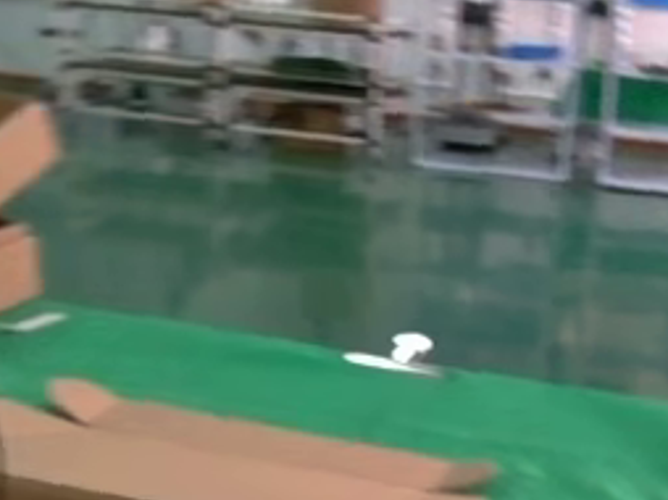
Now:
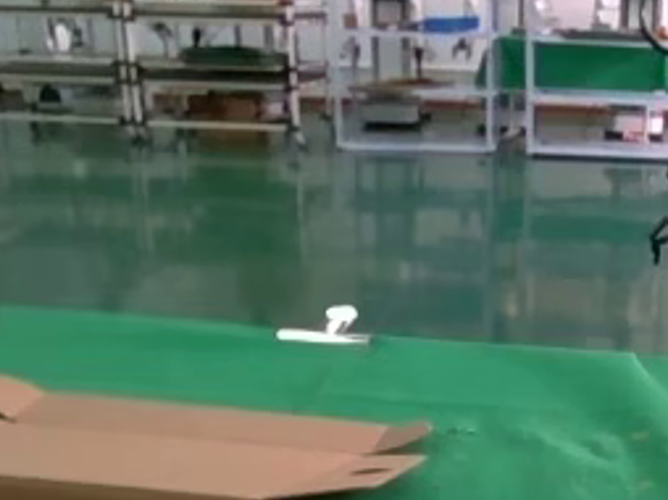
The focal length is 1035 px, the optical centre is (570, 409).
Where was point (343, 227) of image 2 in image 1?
[410, 243]
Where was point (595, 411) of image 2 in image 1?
[662, 466]
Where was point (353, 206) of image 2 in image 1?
[422, 223]
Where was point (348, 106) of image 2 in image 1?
[427, 125]
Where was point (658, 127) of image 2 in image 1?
out of view
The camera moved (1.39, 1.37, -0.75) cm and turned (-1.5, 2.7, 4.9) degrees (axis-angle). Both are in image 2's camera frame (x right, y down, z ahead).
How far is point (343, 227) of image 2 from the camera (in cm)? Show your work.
Match in image 1: (410, 243)
Lens distortion: small
Corrected for the turn = (410, 243) rotated by (1.5, -2.7, -4.9) degrees = (344, 230)
Shift in y = 230 - 227 = 3 px, too small to triangulate
Estimated depth ~ 387.2 cm
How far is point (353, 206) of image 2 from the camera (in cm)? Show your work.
Match in image 1: (422, 223)
Lens distortion: small
Corrected for the turn = (422, 223) rotated by (1.5, -2.7, -4.9) degrees = (354, 209)
Shift in y = 209 - 206 = 3 px, too small to triangulate
Estimated depth ~ 415.2 cm
